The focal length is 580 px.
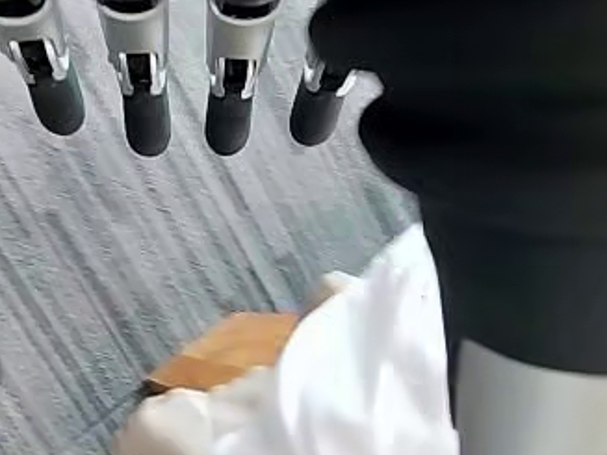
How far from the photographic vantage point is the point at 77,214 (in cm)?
61.9

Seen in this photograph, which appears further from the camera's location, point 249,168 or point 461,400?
point 249,168

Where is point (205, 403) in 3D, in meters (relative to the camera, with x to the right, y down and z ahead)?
(-0.089, 0.160, 0.514)

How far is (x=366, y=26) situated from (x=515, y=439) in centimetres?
5.5

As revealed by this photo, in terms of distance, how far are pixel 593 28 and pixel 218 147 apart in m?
0.144

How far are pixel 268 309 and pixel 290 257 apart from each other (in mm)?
72

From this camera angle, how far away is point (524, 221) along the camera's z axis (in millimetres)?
64

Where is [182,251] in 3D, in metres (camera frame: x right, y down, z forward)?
(-0.142, 0.028, 0.673)

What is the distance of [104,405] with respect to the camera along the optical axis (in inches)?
24.48

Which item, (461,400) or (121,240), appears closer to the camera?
(461,400)

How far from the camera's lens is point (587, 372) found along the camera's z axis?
0.233ft

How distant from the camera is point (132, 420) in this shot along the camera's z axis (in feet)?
1.831

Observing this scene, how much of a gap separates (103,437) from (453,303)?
627 millimetres

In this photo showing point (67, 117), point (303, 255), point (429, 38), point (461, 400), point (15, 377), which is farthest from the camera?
point (303, 255)

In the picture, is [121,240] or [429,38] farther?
[121,240]

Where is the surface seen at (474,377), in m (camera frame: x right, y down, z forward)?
(0.022, 0.020, 0.080)

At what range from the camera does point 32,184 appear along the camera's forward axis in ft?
1.961

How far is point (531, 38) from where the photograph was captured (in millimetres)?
56

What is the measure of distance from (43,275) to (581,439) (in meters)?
0.613

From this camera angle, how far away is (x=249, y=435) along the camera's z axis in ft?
1.223

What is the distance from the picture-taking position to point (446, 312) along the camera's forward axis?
0.277 ft

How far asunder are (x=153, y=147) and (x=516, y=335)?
0.144m

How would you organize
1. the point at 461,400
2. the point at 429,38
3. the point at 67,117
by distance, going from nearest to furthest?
the point at 429,38, the point at 461,400, the point at 67,117
